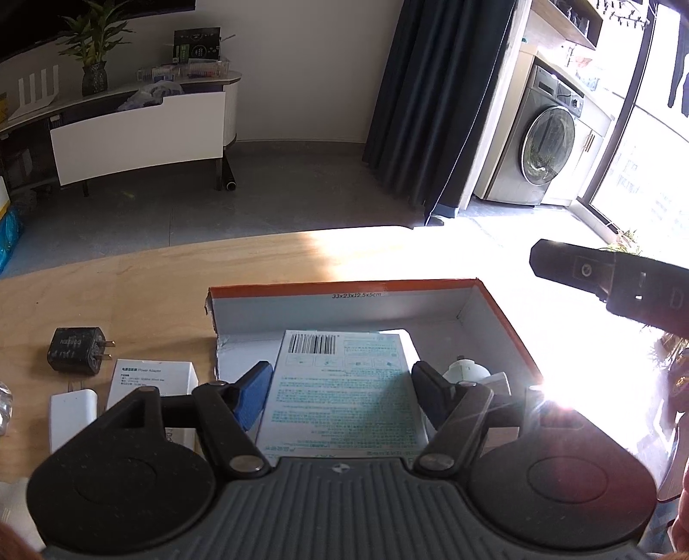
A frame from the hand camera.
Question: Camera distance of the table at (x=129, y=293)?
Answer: 0.25 metres

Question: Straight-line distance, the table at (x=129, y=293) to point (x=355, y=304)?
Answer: 0.21 metres

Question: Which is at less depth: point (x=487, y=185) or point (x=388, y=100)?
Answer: Point (x=388, y=100)

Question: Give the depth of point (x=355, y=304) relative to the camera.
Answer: 0.25 metres

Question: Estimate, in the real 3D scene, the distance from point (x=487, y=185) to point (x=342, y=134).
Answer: 0.78 metres

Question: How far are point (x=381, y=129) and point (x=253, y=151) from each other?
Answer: 0.61 metres

